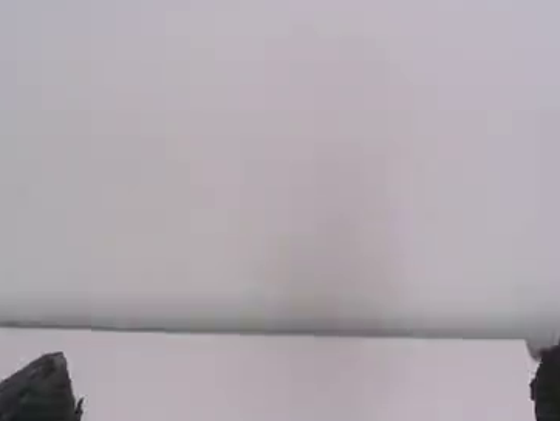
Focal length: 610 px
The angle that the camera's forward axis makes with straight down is 57°.
